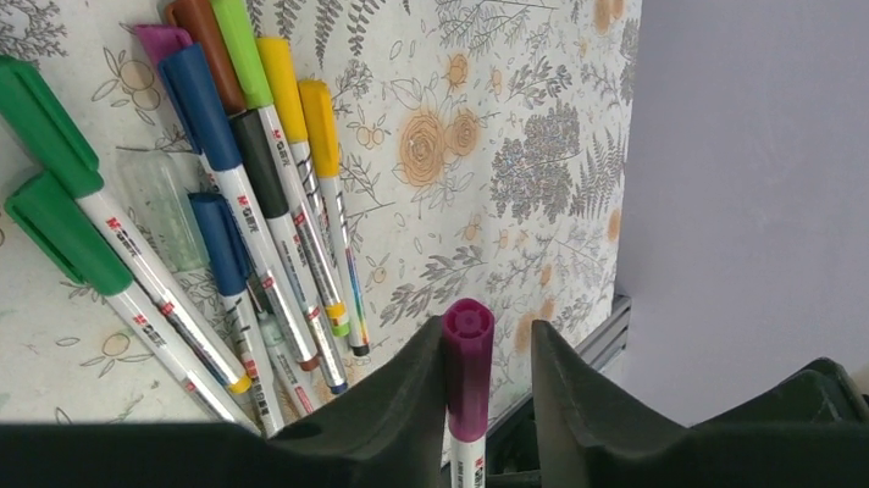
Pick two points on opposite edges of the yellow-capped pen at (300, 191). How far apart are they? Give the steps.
True span ≈ 13.4 cm
Edges: (267, 38), (332, 331)
Span in the image = √((332 − 267)² + (331 − 38)²) = 300 px
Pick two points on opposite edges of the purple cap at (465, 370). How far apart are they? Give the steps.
True span ≈ 1.0 cm
Edges: (447, 370), (490, 370)
Span in the image = 490 − 447 = 43 px
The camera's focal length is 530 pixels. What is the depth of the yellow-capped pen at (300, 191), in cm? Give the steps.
Depth = focal length × true span / span in the image = 530 × 13.4 / 300 = 23.7 cm
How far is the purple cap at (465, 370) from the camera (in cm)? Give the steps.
Depth = focal length × true span / span in the image = 530 × 1.0 / 43 = 12.3 cm
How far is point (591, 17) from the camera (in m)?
0.47
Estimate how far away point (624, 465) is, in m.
0.05
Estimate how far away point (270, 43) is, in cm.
20.1
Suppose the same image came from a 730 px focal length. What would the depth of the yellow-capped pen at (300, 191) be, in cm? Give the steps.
Depth = focal length × true span / span in the image = 730 × 13.4 / 300 = 32.6 cm
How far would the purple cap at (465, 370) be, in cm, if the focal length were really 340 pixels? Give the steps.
Depth = focal length × true span / span in the image = 340 × 1.0 / 43 = 7.9 cm
